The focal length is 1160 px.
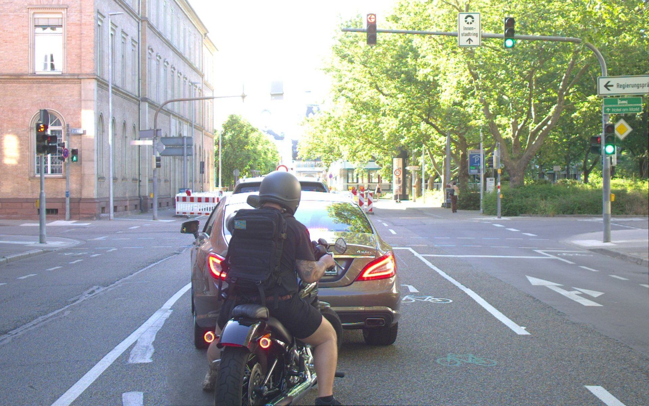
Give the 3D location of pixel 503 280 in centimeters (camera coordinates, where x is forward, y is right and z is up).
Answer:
(1844, 289, -130)

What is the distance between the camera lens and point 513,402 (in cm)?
817

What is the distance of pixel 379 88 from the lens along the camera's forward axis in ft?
262

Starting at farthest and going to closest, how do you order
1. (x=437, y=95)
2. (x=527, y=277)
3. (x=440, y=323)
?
1. (x=437, y=95)
2. (x=527, y=277)
3. (x=440, y=323)

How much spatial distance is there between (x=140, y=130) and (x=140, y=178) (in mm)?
2374

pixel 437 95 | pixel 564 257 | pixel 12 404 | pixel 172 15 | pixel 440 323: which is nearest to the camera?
pixel 12 404

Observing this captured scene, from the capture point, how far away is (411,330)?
12008 millimetres

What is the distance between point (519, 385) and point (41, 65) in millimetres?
42252

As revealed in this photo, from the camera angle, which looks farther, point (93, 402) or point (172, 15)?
point (172, 15)

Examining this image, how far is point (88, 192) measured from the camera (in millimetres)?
48390

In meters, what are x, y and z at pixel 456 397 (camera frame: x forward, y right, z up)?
(8.31, 0.97, -1.42)

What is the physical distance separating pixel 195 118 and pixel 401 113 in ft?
45.5

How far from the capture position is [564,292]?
16.7 m

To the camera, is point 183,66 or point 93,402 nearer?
point 93,402

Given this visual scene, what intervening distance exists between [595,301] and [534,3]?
36.4 meters

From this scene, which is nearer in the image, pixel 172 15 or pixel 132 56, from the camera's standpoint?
pixel 132 56

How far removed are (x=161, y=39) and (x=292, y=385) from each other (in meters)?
57.3

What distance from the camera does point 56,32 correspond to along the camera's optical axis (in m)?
48.6

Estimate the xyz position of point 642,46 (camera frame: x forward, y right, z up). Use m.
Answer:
(49.86, 13.76, 6.53)

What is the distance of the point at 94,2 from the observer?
158 feet

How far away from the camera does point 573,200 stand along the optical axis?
53168 mm

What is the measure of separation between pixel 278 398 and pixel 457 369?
10.5ft

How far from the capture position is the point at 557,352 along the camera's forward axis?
10.6m
